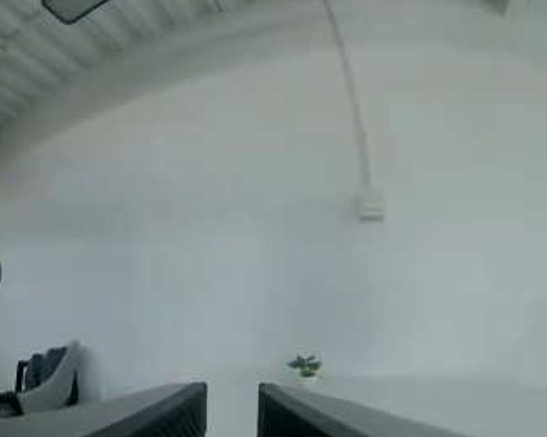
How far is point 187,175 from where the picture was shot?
3.385ft

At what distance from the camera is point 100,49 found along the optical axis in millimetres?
1336

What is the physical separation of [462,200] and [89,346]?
5.665 ft

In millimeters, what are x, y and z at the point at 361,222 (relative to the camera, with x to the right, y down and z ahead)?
(302, 10, 864)

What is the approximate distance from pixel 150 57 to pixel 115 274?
126.8cm

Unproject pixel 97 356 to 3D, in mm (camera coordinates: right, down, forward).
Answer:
(-840, 651, 908)

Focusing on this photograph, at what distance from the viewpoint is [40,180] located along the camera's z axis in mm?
1273

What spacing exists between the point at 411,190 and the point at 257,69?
0.830 metres

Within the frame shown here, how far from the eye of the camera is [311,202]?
0.911m

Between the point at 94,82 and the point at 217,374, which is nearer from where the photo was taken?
the point at 217,374

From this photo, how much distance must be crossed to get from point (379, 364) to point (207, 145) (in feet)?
3.491

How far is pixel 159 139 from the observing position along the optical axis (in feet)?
3.648

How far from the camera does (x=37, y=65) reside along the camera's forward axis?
124.6cm

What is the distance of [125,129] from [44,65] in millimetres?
1093

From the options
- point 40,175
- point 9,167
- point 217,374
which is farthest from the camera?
point 9,167

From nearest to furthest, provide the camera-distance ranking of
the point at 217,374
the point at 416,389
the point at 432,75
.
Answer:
the point at 416,389 < the point at 217,374 < the point at 432,75

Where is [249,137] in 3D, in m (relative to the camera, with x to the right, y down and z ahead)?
(-0.093, -0.332, 1.020)

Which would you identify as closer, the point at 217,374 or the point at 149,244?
the point at 217,374

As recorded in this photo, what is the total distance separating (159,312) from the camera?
35.74 inches

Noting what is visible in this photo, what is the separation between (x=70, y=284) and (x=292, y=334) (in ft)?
3.809

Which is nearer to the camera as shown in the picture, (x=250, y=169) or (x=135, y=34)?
(x=250, y=169)

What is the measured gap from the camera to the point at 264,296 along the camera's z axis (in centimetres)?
85.7

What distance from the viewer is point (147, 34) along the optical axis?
1.338m
